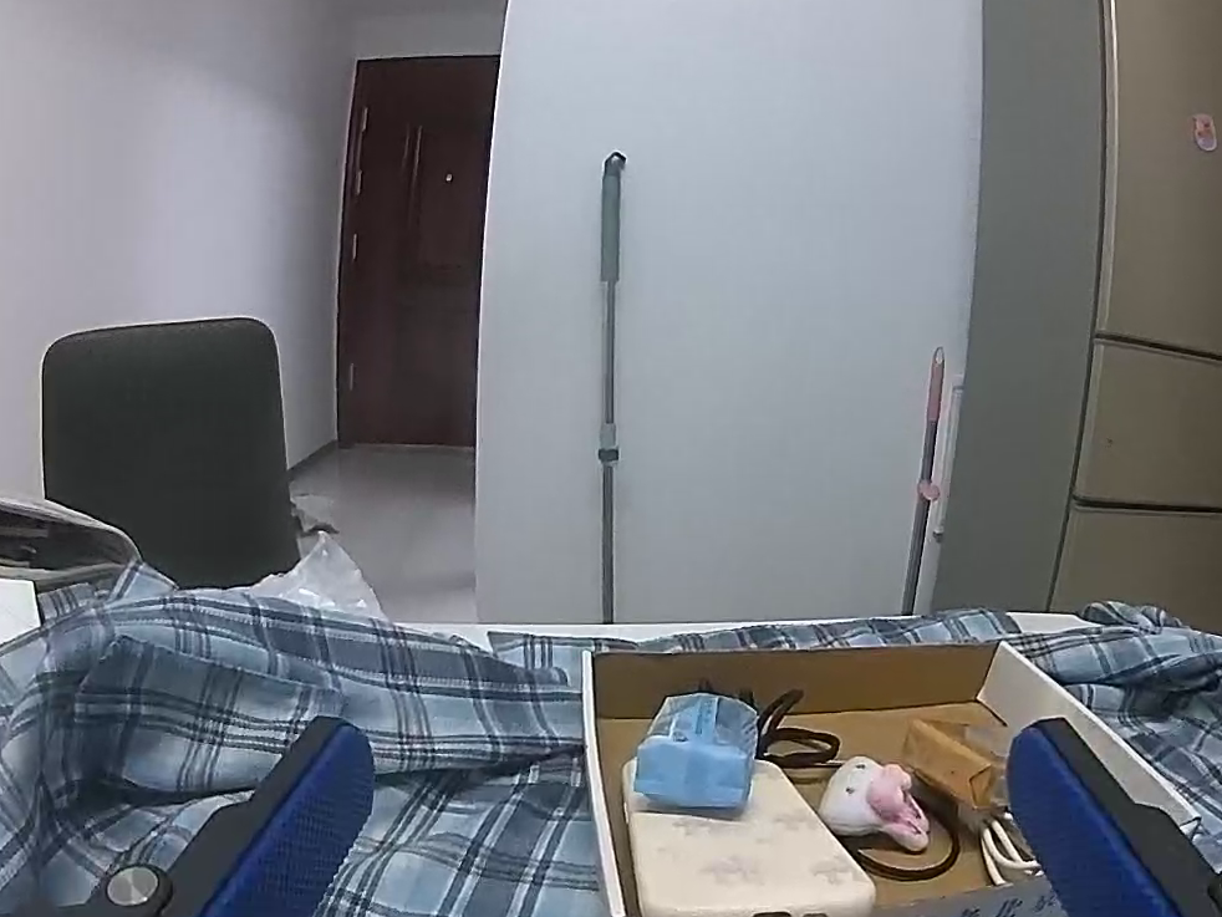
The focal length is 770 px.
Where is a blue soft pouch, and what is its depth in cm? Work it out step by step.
Location: (699, 752)
Opposite edges: (642, 742), (753, 763)
Size in the image = √((753 - 642)² + (763 - 742)²) = 113 px
True size ≈ 4.2 cm
Depth = focal length · true size / size in the image = 770 · 4.2 / 113 = 28.6 cm
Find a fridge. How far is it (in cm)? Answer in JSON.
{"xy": [1154, 248], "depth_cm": 94.2}
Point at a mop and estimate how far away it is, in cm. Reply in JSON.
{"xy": [612, 385], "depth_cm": 140.2}
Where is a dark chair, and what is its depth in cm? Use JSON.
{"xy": [177, 447], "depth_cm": 83.3}
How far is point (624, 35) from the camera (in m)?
1.243
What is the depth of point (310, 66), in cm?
289.6
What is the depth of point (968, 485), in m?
1.439
